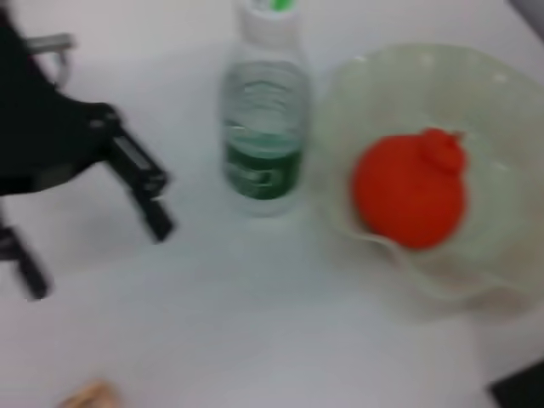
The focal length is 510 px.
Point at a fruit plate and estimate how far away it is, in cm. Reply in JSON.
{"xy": [401, 89], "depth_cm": 42.9}
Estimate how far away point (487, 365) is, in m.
0.35
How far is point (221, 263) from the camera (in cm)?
37.0
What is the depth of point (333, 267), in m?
0.38
